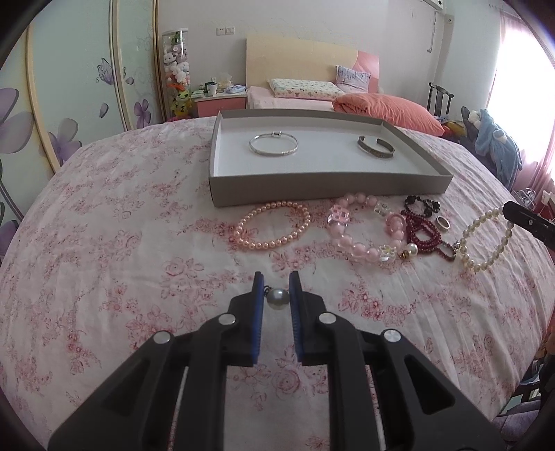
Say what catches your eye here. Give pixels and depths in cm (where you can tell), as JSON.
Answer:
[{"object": "grey tray", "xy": [329, 188], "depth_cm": 20.5}, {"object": "pink pearl bracelet", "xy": [273, 227]}, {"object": "ring", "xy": [443, 221]}, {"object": "silver cuff", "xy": [376, 147], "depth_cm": 32.1}, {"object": "dark red bead strand", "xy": [426, 235]}, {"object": "silver bangle", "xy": [272, 144]}]

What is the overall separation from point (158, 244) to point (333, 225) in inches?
6.09

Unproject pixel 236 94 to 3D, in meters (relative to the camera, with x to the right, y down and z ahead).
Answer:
(-0.355, -1.156, 1.594)

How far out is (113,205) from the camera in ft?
0.641

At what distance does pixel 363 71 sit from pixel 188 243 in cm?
253.9

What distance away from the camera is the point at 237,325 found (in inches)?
2.97

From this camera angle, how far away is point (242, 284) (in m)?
0.148

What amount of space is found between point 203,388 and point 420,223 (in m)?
0.243

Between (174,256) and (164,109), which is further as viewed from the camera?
(164,109)

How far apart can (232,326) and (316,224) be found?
13.6 cm

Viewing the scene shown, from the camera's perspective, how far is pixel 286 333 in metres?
0.125

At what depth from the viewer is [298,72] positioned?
1.737 metres

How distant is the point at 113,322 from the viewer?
112mm

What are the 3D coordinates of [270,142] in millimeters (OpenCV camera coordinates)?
(-9, -123, 296)

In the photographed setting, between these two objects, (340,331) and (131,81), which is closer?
(340,331)

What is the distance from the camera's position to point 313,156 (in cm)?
27.5

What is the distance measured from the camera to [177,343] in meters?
0.067

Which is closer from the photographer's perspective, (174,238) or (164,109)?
(174,238)
